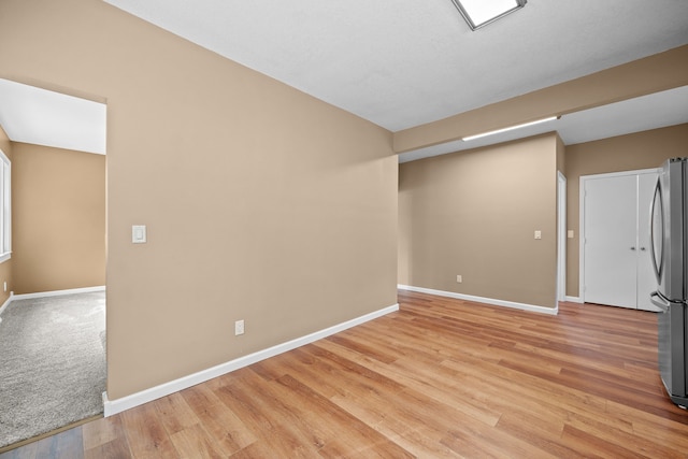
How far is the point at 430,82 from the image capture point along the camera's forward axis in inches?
111

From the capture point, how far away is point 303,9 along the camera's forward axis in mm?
1898

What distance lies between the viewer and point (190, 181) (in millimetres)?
2232

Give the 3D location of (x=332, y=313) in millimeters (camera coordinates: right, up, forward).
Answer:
(-135, -1000, 3369)

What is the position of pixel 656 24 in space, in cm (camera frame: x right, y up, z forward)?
(223, 146, 201)

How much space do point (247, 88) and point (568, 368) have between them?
3.83 metres

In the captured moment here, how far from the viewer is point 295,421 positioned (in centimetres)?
182

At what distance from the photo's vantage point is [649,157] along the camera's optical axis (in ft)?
13.8

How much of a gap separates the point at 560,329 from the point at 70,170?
327 inches

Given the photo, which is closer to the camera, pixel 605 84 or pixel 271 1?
pixel 271 1

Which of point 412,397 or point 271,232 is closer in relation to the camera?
point 412,397

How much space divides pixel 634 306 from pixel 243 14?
6.32 meters

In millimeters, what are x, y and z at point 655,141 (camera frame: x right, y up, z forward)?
(4589, 1300, 4164)

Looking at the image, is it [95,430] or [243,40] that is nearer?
[95,430]

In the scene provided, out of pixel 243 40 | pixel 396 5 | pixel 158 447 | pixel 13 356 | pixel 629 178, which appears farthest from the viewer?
pixel 629 178

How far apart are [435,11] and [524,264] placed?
3911 millimetres

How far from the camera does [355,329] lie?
3.51m

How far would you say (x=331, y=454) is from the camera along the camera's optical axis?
5.10 feet

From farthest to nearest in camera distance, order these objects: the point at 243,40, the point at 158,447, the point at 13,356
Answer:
the point at 13,356, the point at 243,40, the point at 158,447

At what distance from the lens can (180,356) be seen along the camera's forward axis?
2174mm

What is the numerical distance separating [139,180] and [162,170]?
0.17m

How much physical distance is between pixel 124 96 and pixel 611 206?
20.9 feet

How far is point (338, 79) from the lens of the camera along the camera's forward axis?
9.14 feet
